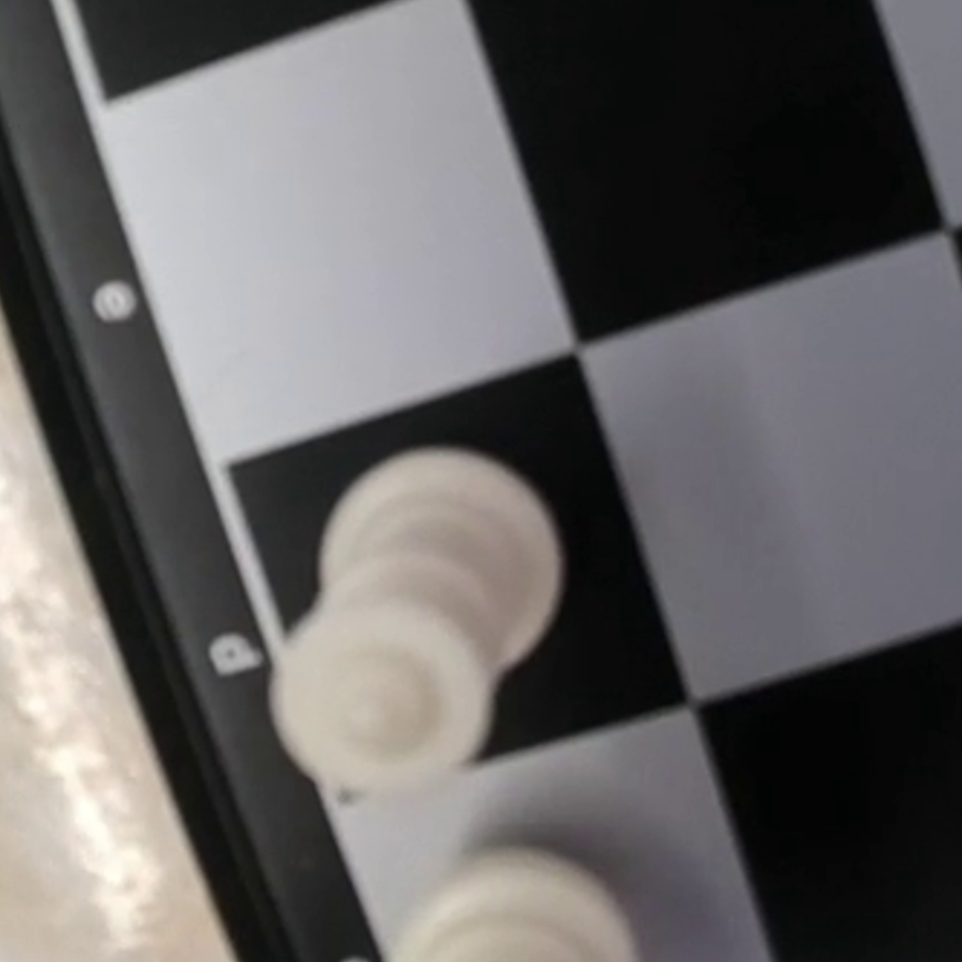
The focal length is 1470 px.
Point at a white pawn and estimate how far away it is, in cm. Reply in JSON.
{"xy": [515, 960], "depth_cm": 10.6}
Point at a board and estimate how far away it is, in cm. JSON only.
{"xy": [804, 114], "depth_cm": 11.6}
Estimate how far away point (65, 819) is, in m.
0.14
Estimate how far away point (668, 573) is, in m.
0.12
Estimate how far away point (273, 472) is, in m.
0.12
